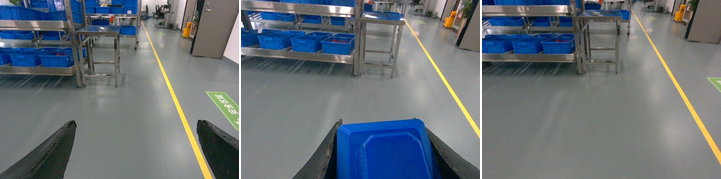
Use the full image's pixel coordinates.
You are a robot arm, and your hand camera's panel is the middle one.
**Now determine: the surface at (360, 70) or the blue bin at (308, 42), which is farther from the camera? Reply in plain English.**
Of the surface at (360, 70) and the blue bin at (308, 42), the more distant from the viewpoint is the surface at (360, 70).

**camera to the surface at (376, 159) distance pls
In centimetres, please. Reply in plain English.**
In camera coordinates, the surface at (376, 159) has a depth of 6 centimetres.

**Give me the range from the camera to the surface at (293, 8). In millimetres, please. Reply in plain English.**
The range from the camera to the surface at (293, 8) is 1623 millimetres.

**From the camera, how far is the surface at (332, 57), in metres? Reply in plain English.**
The distance from the camera to the surface at (332, 57) is 1.93 metres.

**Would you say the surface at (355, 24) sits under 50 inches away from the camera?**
no

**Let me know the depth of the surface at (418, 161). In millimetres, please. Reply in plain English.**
Seen from the camera, the surface at (418, 161) lies at a depth of 66 millimetres.

